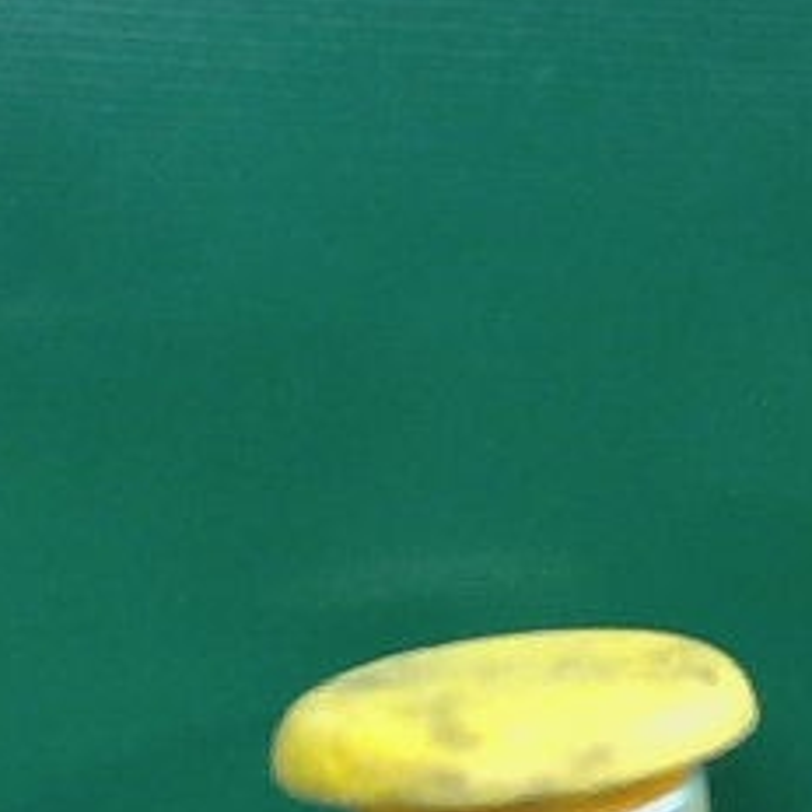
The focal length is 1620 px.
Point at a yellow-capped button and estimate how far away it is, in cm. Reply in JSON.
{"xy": [565, 719], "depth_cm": 13.1}
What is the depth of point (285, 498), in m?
0.158
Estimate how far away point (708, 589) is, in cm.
16.5
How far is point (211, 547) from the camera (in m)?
0.157
